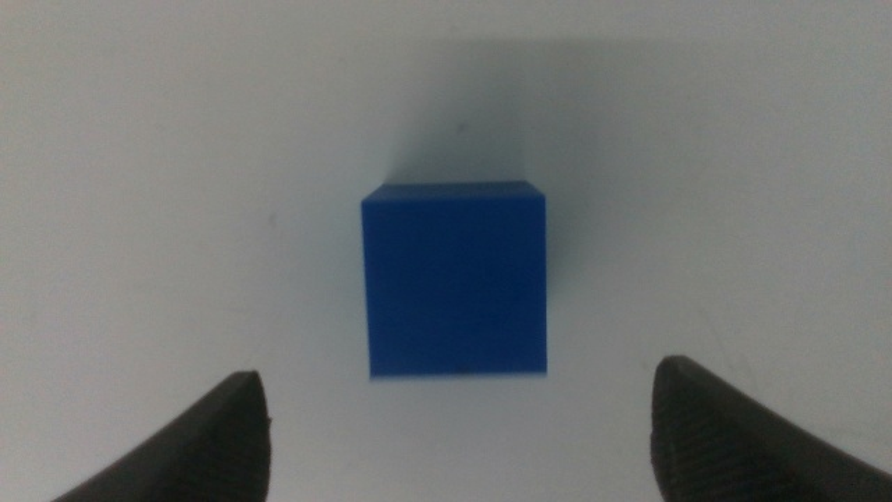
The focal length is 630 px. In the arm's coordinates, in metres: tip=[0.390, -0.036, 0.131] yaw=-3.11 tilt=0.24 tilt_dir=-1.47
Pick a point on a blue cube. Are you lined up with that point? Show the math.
Blue cube: pixel (456, 279)
Going straight down, the gripper lands at: (469, 331)
Gap right in the picture ≈ -0.003 m
Gap up in the picture ≈ 0.015 m
Picture right, in the arm's axes = (cos(yaw), sin(yaw)) = (cos(-3.11), sin(-3.11)) = (-1.000, -0.032)
Picture up, in the arm's axes = (-sin(yaw), cos(yaw)) = (0.032, -1.000)
Move = gap right × picture right + gap up × picture up = -0.003 × (-1.000, -0.032) + 0.015 × (0.032, -1.000) = (0.003, -0.015) m
Target = tip + move = (0.390, -0.036) + (0.003, -0.015) = (0.393, -0.051) m
Length of the move = √(0.003² + (-0.015)²) = 0.015 m
Lined up (within 0.02 m)? 0.015 < 0.02, so yes
